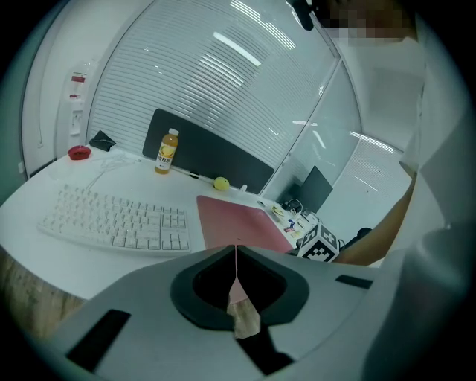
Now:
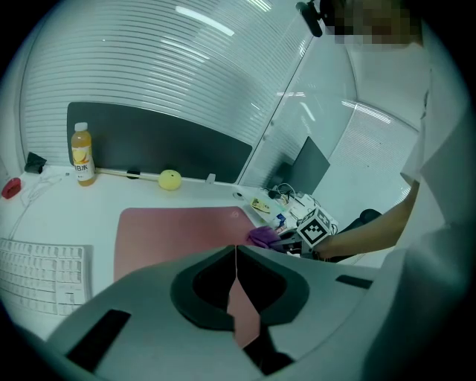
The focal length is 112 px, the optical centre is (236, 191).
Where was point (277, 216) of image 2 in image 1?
[288, 220]
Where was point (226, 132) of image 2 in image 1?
[259, 158]
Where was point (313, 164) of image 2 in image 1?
[318, 188]
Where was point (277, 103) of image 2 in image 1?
[295, 137]
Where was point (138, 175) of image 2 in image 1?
[198, 176]
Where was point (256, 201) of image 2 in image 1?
[274, 207]
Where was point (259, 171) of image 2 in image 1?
[275, 189]
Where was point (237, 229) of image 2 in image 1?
[264, 224]
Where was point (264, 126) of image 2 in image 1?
[283, 155]
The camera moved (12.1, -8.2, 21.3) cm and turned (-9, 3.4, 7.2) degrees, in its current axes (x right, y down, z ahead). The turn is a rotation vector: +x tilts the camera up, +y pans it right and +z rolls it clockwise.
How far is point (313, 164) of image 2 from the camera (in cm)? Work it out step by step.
Same point in image 1: (318, 188)
Lens distortion: too large to triangulate
Estimated depth ~ 73.9 cm
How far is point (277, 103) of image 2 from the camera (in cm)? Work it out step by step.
Same point in image 1: (295, 137)
Lens distortion: too large to triangulate
Estimated depth ~ 48.7 cm
